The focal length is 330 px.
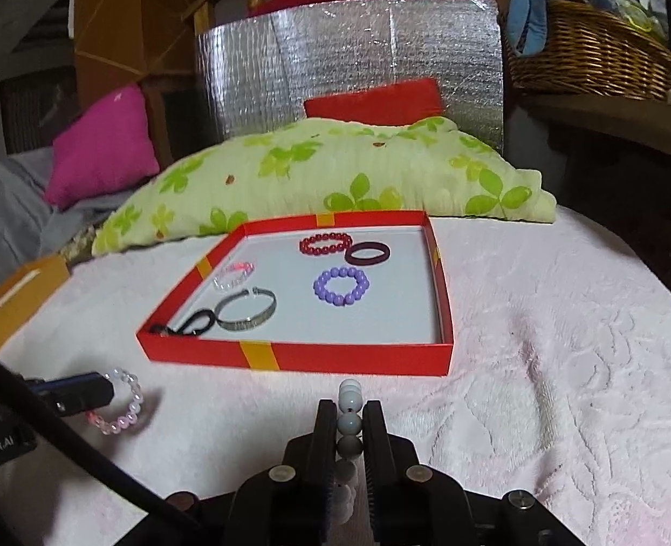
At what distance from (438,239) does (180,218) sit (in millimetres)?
439

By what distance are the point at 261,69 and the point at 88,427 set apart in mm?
1123

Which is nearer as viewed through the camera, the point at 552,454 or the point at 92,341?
the point at 552,454

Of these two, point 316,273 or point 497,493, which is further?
point 316,273

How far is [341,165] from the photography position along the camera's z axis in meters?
0.506

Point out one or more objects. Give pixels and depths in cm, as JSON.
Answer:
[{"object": "pale pink blanket", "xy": [582, 402], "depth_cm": 17.4}]

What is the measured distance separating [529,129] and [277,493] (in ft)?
3.773

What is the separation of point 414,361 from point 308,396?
78 millimetres

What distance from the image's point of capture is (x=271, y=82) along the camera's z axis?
983mm

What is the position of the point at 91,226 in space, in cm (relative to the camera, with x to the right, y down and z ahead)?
(-61.2, -14.4, 66.9)

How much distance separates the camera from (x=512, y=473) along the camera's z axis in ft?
0.472

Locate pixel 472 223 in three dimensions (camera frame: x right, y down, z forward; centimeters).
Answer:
(20.7, -8.1, 47.4)

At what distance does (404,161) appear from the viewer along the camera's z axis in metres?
0.487

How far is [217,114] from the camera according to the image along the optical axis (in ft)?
3.494

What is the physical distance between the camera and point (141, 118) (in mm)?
813

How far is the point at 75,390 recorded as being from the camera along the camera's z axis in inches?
5.39

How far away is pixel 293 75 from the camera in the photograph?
0.960 meters
